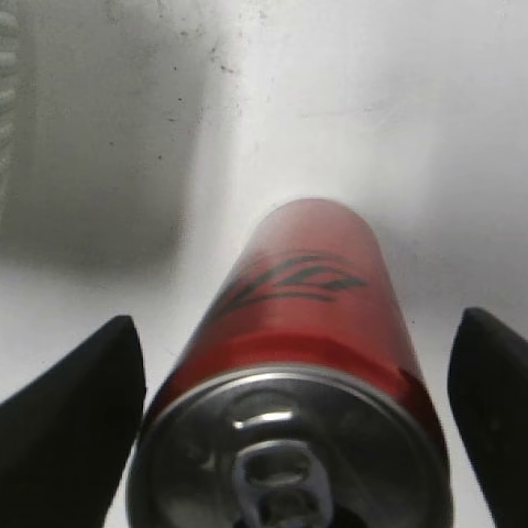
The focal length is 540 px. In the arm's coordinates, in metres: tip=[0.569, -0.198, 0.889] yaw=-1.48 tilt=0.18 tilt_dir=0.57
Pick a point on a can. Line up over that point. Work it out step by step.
Can: at (301, 286)
Where the gripper would land: (298, 357)
Error right in the image ≈ 0.002 m
Error up in the image ≈ 0.018 m
Image right, in the arm's axes = (cos(yaw), sin(yaw)) = (cos(-1.48), sin(-1.48)) = (0.091, -0.996)
Image up, in the arm's axes = (-sin(yaw), cos(yaw)) = (0.996, 0.091)
Move = error right × image right + error up × image up = 0.002 × (0.091, -0.996) + 0.018 × (0.996, 0.091) = (0.018, 0.000) m
Target = tip + move = (0.569, -0.198) + (0.018, 0.000) = (0.587, -0.198) m
Distance to move = √(0.018² + 0.000²) = 0.018 m
Lined up before the move (within 0.02 m)? 0.018 < 0.02, so yes
